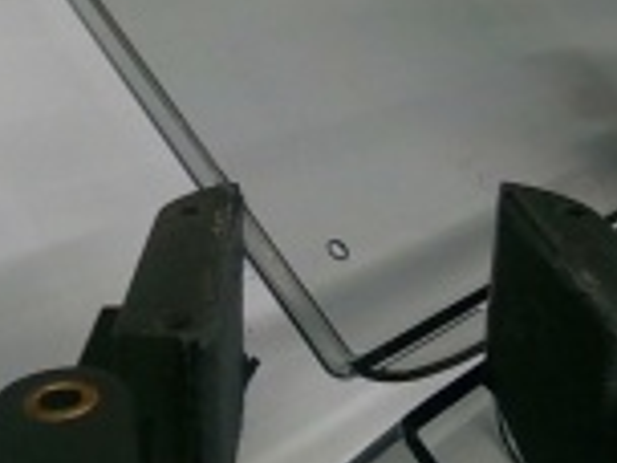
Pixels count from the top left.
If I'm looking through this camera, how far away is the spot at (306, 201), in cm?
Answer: approx. 17.9 cm
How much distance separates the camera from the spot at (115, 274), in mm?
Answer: approx. 148 mm
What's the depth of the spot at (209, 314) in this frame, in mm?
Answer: approx. 72 mm
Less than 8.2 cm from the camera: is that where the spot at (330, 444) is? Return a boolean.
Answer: false
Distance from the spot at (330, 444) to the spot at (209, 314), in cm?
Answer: approx. 8.5 cm
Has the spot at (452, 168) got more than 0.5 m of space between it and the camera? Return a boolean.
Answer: false
